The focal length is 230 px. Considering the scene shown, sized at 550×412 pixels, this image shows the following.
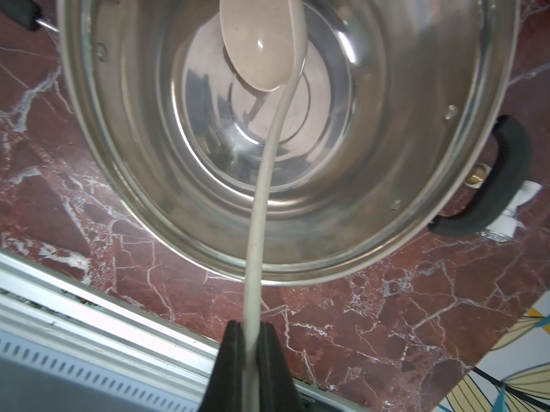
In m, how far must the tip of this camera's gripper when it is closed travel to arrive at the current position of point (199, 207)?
0.118

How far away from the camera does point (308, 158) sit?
10.61 inches

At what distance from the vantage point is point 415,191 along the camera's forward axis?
189 millimetres

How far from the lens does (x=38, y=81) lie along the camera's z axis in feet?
0.644

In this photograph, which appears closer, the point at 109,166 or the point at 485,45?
the point at 109,166

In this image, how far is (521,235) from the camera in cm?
37.1

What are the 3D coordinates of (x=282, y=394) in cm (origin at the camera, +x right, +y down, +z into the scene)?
(0.2, 4.5, 6.1)

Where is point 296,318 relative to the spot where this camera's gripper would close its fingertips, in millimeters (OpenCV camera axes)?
(37, 99, 239)

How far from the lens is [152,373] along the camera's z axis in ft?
1.019

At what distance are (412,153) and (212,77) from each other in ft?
0.636

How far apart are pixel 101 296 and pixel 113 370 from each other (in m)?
0.109

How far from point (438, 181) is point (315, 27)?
17.2cm

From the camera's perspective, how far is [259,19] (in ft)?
0.592

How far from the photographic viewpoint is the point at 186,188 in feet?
0.624

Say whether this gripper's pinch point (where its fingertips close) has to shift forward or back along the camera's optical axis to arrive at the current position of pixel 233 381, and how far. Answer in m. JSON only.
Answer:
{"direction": "back", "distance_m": 0.032}

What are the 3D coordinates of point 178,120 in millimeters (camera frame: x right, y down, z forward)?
(-98, -80, 225)

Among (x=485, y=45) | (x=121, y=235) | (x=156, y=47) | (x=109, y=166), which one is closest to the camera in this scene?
(x=109, y=166)

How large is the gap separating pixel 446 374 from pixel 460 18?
0.499 m

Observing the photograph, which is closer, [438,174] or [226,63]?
[438,174]

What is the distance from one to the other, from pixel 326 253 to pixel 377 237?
0.040 metres

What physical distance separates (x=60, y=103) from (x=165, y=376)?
1.114 ft

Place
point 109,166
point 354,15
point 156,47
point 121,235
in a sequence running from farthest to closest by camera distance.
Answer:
point 121,235 → point 354,15 → point 156,47 → point 109,166

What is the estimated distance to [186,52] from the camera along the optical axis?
0.214 meters

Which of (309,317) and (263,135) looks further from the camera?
(309,317)

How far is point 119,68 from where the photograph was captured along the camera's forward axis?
0.461 feet

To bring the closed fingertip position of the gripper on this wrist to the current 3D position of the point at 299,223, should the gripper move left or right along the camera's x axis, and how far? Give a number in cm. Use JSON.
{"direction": "right", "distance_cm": 3.1}

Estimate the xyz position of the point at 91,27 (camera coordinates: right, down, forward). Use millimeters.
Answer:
(-101, -91, 116)
